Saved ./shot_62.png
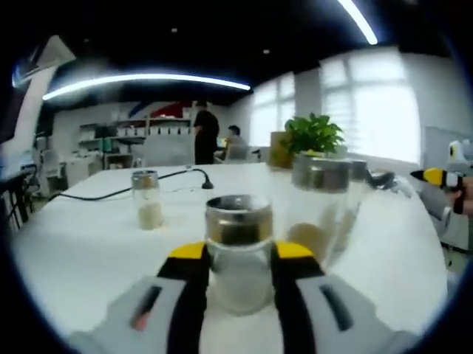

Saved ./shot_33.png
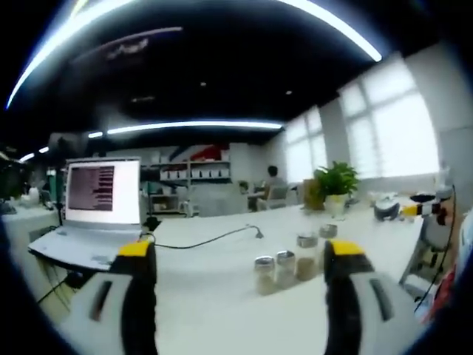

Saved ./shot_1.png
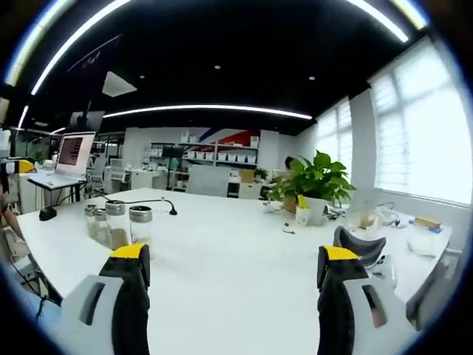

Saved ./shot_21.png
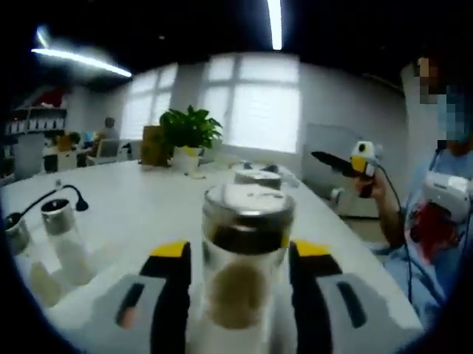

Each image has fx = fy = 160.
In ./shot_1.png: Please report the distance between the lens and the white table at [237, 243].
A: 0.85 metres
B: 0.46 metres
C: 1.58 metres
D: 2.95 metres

B: 0.46 metres

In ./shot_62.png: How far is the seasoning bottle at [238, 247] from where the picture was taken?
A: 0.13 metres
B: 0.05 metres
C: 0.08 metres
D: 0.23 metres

C: 0.08 metres

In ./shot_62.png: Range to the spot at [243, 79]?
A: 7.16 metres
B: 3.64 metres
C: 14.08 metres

B: 3.64 metres

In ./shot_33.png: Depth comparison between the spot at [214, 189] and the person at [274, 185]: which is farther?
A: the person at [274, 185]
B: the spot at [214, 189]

A: the person at [274, 185]

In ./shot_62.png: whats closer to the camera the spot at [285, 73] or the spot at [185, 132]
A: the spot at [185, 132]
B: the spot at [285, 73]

B: the spot at [285, 73]

